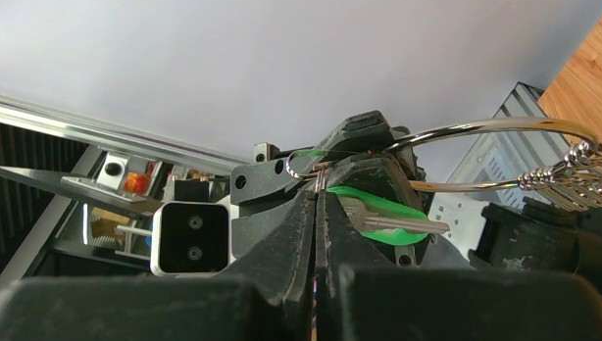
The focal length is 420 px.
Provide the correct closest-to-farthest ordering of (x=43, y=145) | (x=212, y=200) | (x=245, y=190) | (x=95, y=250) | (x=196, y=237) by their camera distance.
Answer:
(x=245, y=190), (x=196, y=237), (x=212, y=200), (x=43, y=145), (x=95, y=250)

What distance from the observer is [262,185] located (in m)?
0.217

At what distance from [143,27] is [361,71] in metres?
0.324

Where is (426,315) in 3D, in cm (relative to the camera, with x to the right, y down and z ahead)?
(1.0, 1.1, 3.2)

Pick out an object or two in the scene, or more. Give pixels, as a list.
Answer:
- green-headed key (376, 214)

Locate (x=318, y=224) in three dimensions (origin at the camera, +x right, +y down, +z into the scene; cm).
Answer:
(0.4, 1.4, 10.7)

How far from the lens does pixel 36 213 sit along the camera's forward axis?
165.58 inches

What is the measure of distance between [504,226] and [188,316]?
409mm

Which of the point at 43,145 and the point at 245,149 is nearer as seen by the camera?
the point at 245,149

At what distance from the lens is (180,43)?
614mm

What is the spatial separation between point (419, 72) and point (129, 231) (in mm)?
4072

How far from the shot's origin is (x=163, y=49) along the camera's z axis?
0.620 meters

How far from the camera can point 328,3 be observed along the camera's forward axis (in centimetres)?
56.6

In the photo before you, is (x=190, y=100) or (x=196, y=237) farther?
(x=190, y=100)

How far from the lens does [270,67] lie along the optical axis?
635 millimetres

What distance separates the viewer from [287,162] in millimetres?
200

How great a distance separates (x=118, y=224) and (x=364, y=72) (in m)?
4.061

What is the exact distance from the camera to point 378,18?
577 mm
